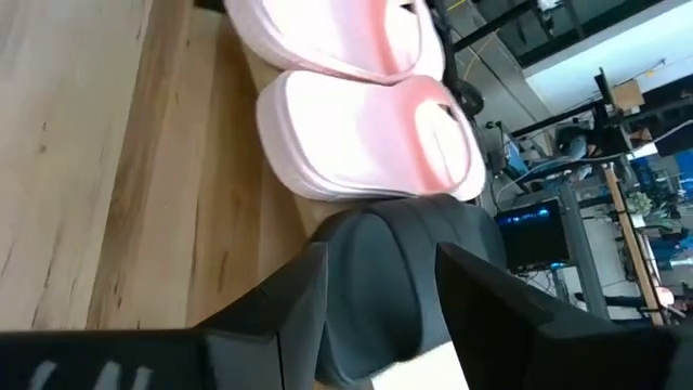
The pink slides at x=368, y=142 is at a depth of 24.2 centimetres.
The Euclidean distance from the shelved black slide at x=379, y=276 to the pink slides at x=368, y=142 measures 9.5 centimetres.
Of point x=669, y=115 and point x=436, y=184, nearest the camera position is point x=436, y=184.
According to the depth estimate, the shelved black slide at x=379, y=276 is 19.2 centimetres from the camera.
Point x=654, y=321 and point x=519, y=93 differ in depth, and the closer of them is point x=654, y=321.
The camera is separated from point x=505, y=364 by 6.8 centimetres.
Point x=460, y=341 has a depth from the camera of 8.7 centimetres.
